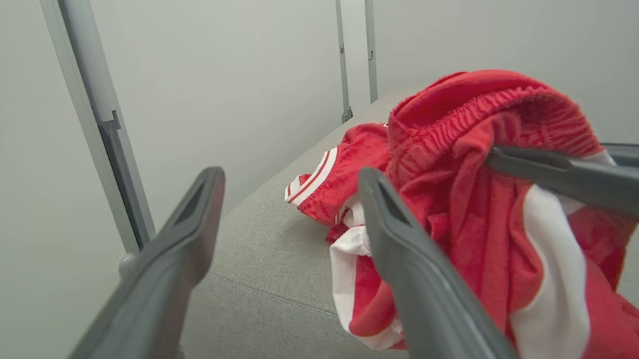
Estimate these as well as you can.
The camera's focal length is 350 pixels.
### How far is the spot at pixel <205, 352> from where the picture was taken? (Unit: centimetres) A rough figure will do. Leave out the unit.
45

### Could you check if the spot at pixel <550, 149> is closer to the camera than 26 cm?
Yes.

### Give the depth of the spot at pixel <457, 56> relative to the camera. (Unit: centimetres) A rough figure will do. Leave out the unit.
111

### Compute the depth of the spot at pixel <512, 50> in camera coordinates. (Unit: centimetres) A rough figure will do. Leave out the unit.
102

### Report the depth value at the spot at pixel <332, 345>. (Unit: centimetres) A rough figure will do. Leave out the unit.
34

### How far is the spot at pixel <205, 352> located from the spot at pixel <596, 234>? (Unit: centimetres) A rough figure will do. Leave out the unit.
44

